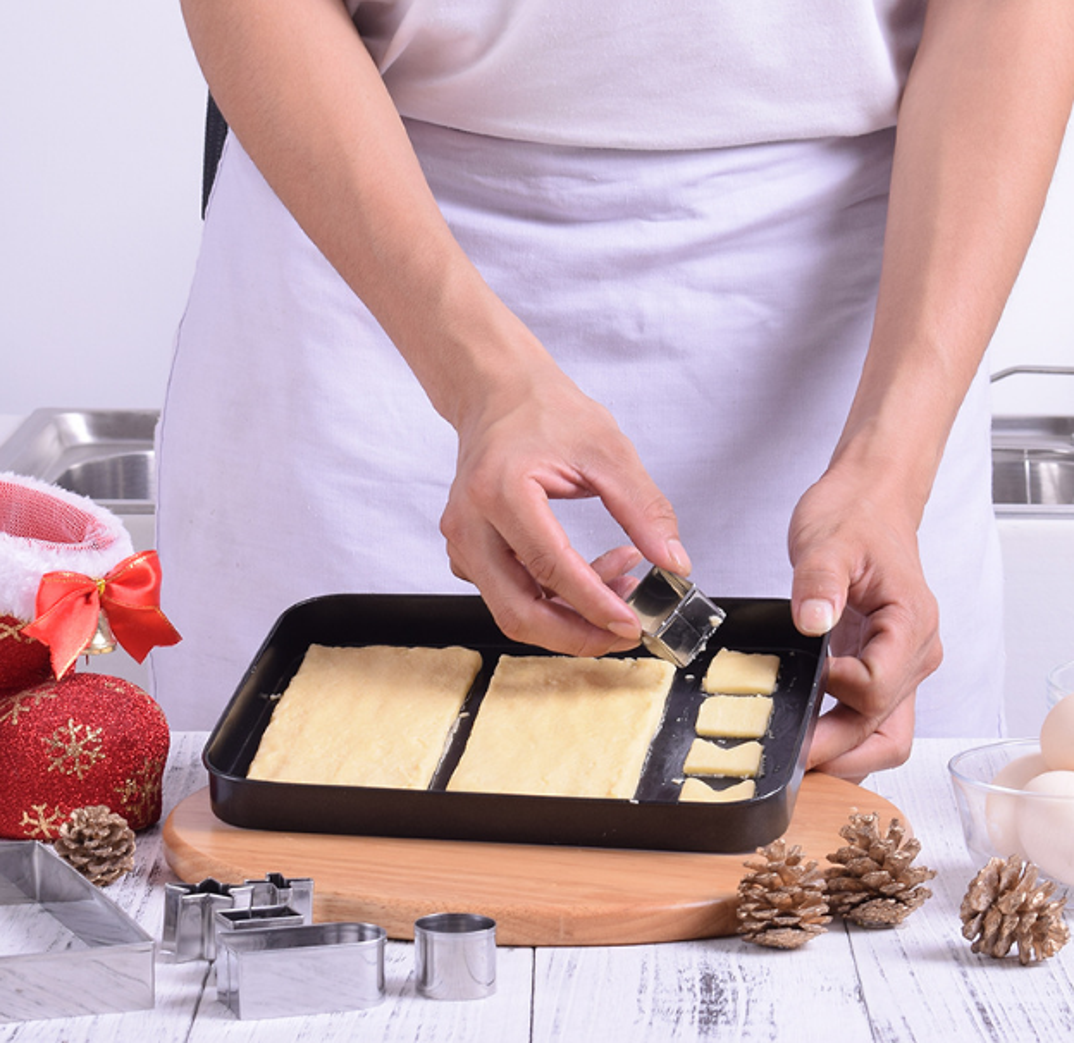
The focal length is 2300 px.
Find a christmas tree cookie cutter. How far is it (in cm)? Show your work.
Position in the image: (224, 899)
Opposite edges: (164, 928), (312, 882)
Size in the image = √((312 - 164)² + (928 - 882)²) = 155 px
Actual size ≈ 6.8 cm
Distance from the camera = focal length × actual size / size in the image = 2300 × 6.8 / 155 = 100.9 cm
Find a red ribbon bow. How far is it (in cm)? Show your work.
Position in the image: (97, 596)
Opposite edges: (23, 629), (159, 599)
Size in the image = √((159 - 23)² + (629 - 599)²) = 139 px
Actual size ≈ 6.9 cm
Distance from the camera = focal length × actual size / size in the image = 2300 × 6.9 / 139 = 114.2 cm
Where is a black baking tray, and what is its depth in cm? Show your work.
Position in the image: (498, 806)
Opposite edges: (214, 734), (808, 744)
Size in the image = √((808 - 214)² + (744 - 734)²) = 594 px
Actual size ≈ 29.2 cm
Distance from the camera = focal length × actual size / size in the image = 2300 × 29.2 / 594 = 113.1 cm
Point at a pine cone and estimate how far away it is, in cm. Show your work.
Position in the image: (876, 875)
Opposite edges: (868, 814), (883, 926)
Size in the image = √((883 - 868)² + (926 - 814)²) = 113 px
Actual size ≈ 5.1 cm
Distance from the camera = focal length × actual size / size in the image = 2300 × 5.1 / 113 = 103.8 cm
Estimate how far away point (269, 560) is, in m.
1.507
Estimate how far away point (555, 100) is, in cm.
142.1
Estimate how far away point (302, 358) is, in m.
1.489
